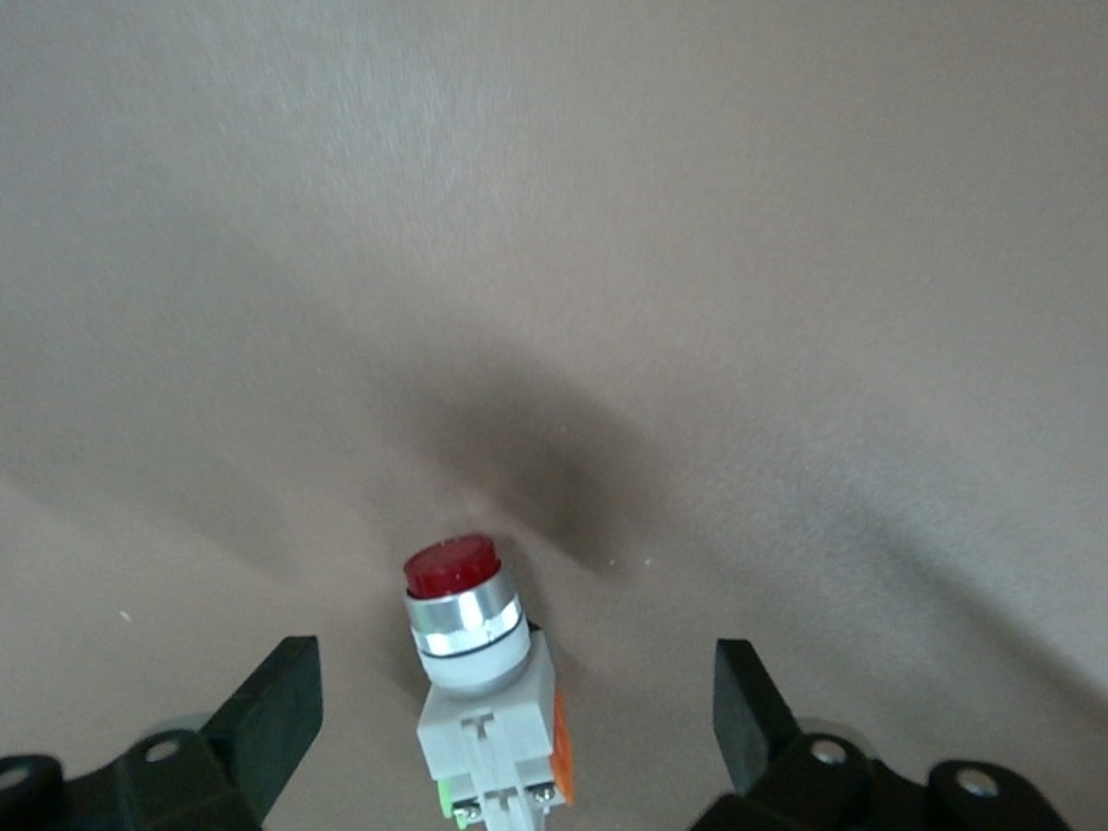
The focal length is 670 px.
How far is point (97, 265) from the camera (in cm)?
17.1
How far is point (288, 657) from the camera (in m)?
0.139
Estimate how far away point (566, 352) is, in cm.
17.6
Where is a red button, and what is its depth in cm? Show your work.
Pixel: (459, 563)
Edge pixels: (407, 578), (496, 555)
Apparent size = √((496 - 407)² + (578 - 555)²) = 92 px
Real size ≈ 2.2 cm
Distance = focal length × real size / apparent size = 670 × 2.2 / 92 = 16.0 cm
